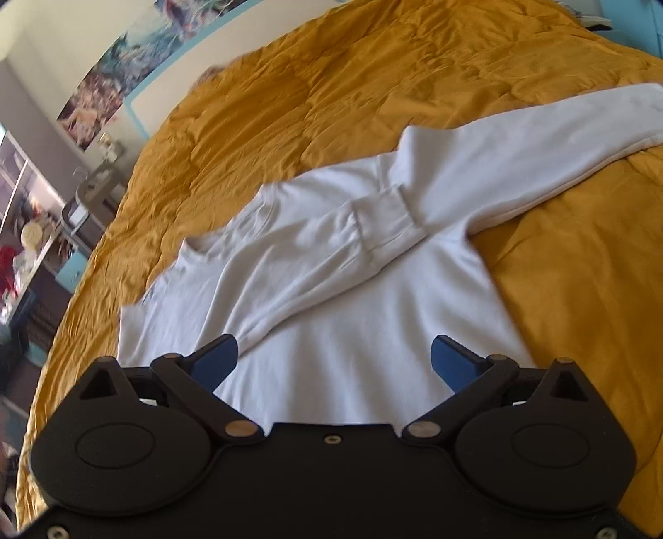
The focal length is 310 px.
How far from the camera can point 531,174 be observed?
0.734 ft

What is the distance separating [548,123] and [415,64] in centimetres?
43.1

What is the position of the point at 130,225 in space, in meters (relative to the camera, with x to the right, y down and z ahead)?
(-0.563, -0.119, 0.713)

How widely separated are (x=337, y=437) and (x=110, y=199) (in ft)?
4.770

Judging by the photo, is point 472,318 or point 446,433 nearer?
point 446,433

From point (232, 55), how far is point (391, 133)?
93.1 cm

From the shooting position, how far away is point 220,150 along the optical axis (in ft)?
2.393

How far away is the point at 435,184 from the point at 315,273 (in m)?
0.151

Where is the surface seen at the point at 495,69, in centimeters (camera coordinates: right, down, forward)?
(28.6, -35.0, 40.1)

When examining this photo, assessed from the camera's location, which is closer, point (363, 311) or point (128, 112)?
point (363, 311)

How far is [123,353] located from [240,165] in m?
0.452

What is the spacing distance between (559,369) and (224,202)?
54.2 centimetres

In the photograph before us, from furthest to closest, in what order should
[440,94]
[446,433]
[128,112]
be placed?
[128,112], [440,94], [446,433]

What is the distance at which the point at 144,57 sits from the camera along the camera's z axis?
888 mm

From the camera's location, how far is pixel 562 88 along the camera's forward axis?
0.918 feet

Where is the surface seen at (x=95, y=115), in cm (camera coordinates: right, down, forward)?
(-115.3, -74.3, 101.4)

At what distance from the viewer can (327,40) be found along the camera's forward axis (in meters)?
0.673

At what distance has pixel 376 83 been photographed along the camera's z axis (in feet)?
1.869

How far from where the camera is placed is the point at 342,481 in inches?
1.72

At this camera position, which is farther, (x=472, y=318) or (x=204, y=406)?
(x=472, y=318)

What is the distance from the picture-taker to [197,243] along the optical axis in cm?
47.4

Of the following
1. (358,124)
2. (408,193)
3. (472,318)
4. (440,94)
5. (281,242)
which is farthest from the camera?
(358,124)

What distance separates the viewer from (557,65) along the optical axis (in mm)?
321
